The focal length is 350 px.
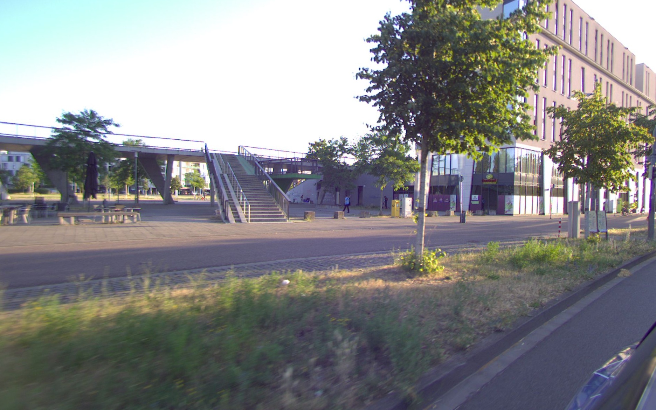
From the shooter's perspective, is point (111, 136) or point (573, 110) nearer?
point (573, 110)

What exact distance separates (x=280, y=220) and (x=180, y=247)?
8.99 m

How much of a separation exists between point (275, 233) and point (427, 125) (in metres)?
9.25

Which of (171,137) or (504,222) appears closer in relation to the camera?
(504,222)

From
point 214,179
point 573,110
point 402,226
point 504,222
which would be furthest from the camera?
point 214,179

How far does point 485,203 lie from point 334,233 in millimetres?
28421

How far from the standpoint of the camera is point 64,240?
1102 centimetres

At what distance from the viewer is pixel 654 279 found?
6.99 metres

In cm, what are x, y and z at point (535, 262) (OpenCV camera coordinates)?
(452, 121, 763)

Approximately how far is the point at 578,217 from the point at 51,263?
19.0 metres

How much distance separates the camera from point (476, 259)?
26.9 ft

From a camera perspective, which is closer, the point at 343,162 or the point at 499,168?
the point at 499,168

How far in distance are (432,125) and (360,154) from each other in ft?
77.8

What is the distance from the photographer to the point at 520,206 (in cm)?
3582

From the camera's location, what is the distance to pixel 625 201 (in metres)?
52.6

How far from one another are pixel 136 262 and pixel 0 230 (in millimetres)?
8456

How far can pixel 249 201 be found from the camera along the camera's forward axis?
863 inches

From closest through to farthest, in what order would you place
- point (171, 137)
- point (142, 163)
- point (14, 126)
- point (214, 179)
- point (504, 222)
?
point (504, 222)
point (214, 179)
point (14, 126)
point (171, 137)
point (142, 163)

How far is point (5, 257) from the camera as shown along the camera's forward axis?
8413 mm

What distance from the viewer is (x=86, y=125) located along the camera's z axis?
28990 millimetres

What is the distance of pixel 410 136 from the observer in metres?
7.02

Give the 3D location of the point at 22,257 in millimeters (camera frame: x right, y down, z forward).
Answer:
(-7500, 1229, 8492)

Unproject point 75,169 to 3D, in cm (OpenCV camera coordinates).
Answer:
(-2212, -298, 3024)
